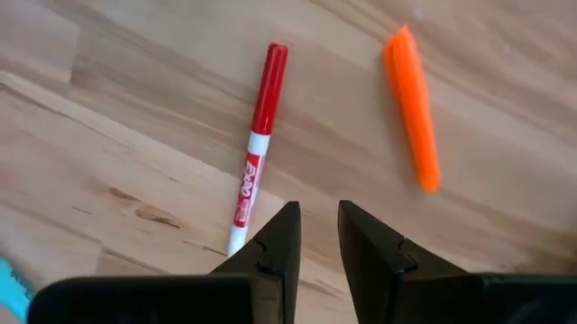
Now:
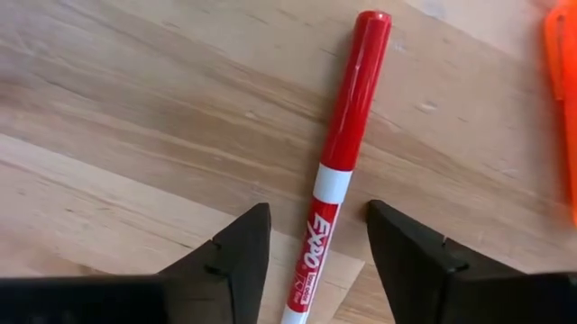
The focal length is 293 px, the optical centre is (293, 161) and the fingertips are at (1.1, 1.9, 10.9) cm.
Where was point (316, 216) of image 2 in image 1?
[247, 162]
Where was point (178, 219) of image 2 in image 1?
[171, 161]
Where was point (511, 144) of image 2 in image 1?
[373, 128]
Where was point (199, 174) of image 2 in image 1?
[183, 133]
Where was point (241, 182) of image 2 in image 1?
[207, 140]
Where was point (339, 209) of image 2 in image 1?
[261, 158]
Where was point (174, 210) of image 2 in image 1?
[169, 155]
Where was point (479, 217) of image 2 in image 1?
[357, 171]
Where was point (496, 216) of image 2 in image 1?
[365, 172]
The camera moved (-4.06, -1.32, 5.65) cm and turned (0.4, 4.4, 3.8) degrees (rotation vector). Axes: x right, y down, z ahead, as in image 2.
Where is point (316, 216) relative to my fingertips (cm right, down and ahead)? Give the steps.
Same point in image 1: (247, 162)
Lens distortion: small
Without the rotation = (247, 162) rotated by (-0.4, -4.4, -3.8) degrees = (224, 168)
Disparity in x = 224 - 316 = -92 px
Pixels from centre = 224 - 293 = -69 px
Depth = (focal length × move right - pixels from centre × move ahead) / disparity = (293 × (-4.06) - (-69) × 5.65) / (-92) = (-1189.58 - (-389.85)) / (-92) = -799.73 / (-92) = 8.7 cm
Right of the camera = (x - centre x) × depth / focal length = (316 - 293) × 8.7 / 293 = 0.7 cm
Down from the camera = (y - centre y) × depth / focal length = (216 - 161) × 8.7 / 293 = 1.6 cm
From the fingertips = (right, down, depth) - fingertips = (0.7, 1.6, 8.7) - (1.1, 1.9, 10.9) = (-0.4, -0.3, -2.2) cm
Would closing now pinch that exact spot? yes
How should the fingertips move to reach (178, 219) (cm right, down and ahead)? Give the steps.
Same point in image 1: (171, 161)
Lens distortion: small
Without the rotation = (171, 161) rotated by (-0.4, -4.4, -3.8) degrees = (144, 172)
Disparity in y = 172 - 219 = -47 px
Pixels from centre = 172 - 161 = 11 px
Depth = (focal length × move down - pixels from centre × move ahead) / disparity = (293 × (-1.32) - 11 × 5.65) / (-47) = (-386.76 - 62.15) / (-47) = -448.91 / (-47) = 9.6 cm
Right of the camera = (x - centre x) × depth / focal length = (178 - 293) × 9.6 / 293 = -3.8 cm
Down from the camera = (y - centre y) × depth / focal length = (219 - 161) × 9.6 / 293 = 1.9 cm
From the fingertips = (right, down, depth) - fingertips = (-3.8, 1.9, 9.6) - (1.1, 1.9, 10.9) = (-4.9, 0.0, -1.3) cm
Would closing now pinch that exact spot? maybe
